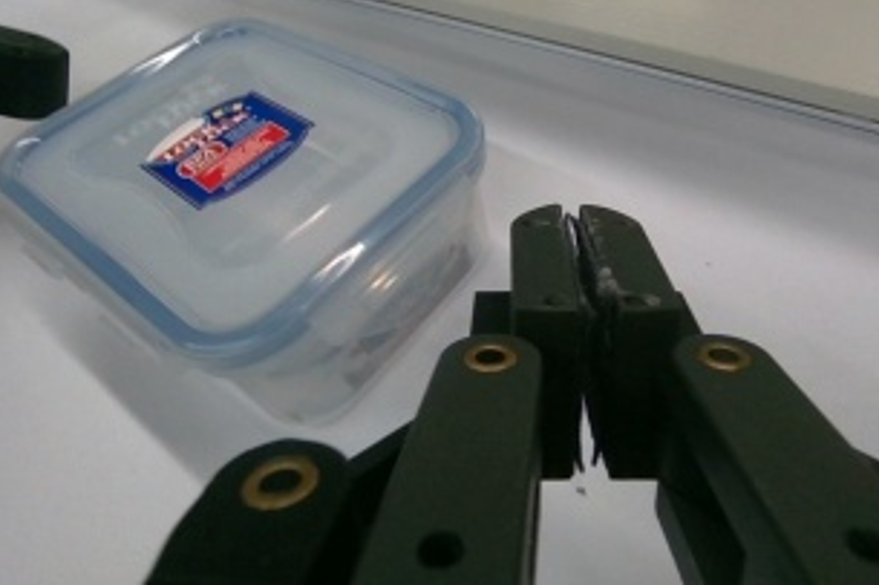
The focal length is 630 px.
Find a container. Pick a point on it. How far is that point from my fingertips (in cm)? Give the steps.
Where the fingertips would meet: pixel (584, 287), depth ≈ 11.2 cm
Container: pixel (252, 197), depth ≈ 14.6 cm
Forward = object depth - fingertip depth = 14.6 - 11.2 = 3.4 cm
Right of the fingertips ≈ -7.5 cm
Down from the fingertips ≈ -1.8 cm
Distance = √(forward² + right² + down²) = √(3.4² + (-7.5)² + (-1.8)²) = 8.4 cm
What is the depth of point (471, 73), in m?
0.261
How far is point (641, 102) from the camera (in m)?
0.234
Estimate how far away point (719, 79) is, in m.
0.230
